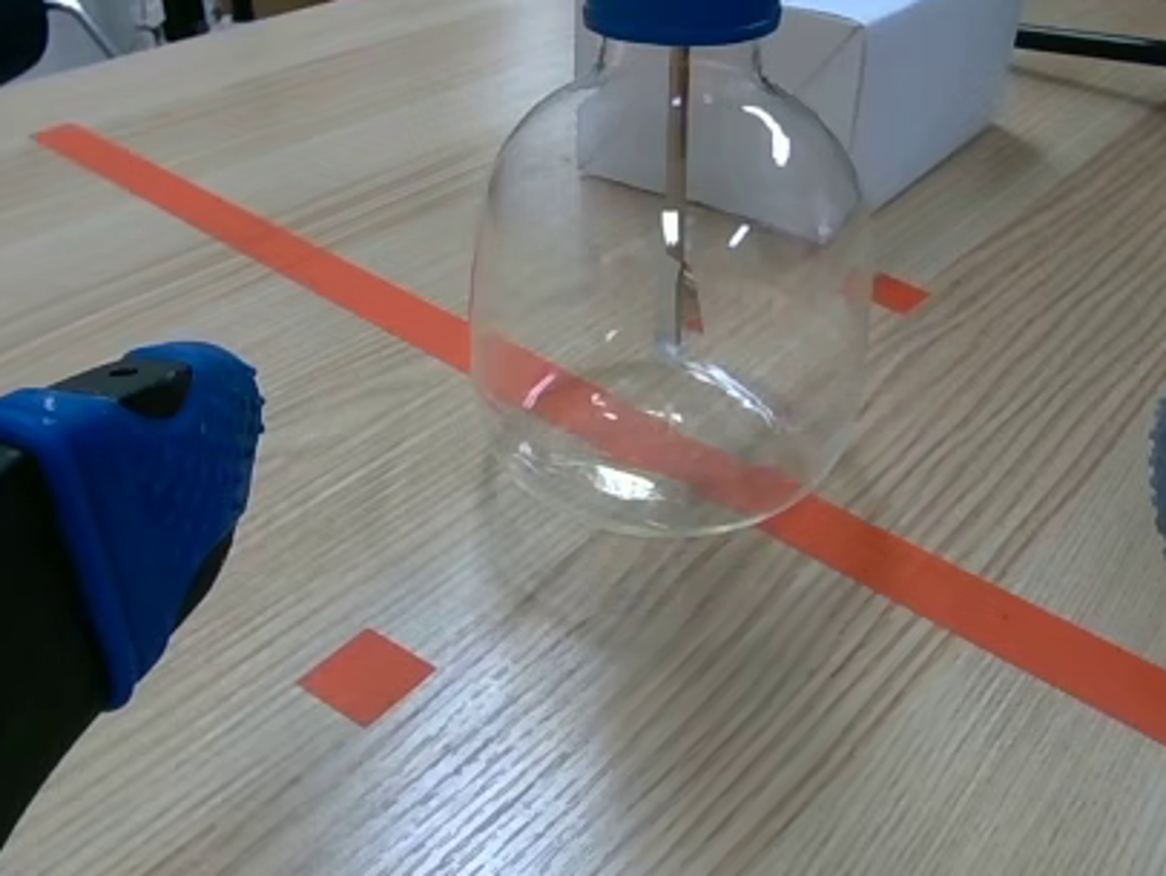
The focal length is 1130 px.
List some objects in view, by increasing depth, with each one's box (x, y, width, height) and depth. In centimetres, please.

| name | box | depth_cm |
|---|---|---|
| clear glass jar | [471, 40, 399, 494] | 21.8 |
| red object | [299, 629, 135, 98] | 22.8 |
| red object | [873, 273, 55, 40] | 36.2 |

